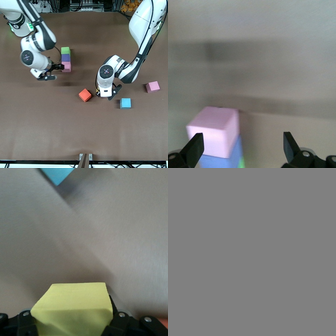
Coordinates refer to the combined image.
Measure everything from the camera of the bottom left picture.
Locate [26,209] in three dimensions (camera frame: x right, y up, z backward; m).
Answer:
(-0.071, 0.053, -0.169)

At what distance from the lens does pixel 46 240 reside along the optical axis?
171 millimetres

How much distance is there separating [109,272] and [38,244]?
9.6cm

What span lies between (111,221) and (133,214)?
2.6 centimetres

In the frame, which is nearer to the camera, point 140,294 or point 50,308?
point 50,308

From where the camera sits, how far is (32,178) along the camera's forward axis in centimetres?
16.4

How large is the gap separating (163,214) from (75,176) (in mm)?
111

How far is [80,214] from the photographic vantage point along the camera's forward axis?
0.534 feet

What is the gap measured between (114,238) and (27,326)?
122 mm

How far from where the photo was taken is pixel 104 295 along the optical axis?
12.7cm

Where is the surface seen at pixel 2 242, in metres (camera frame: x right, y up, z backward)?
(-0.106, 0.012, -0.178)

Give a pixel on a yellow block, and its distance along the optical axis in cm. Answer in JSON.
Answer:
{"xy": [73, 308], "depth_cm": 10.5}

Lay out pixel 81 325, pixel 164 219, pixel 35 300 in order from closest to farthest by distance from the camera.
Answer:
pixel 81 325 < pixel 164 219 < pixel 35 300

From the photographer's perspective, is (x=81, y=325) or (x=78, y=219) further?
(x=78, y=219)

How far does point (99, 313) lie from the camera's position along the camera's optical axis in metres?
0.10

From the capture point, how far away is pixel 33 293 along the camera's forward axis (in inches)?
7.16

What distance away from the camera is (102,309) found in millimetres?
103

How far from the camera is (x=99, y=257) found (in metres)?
0.17
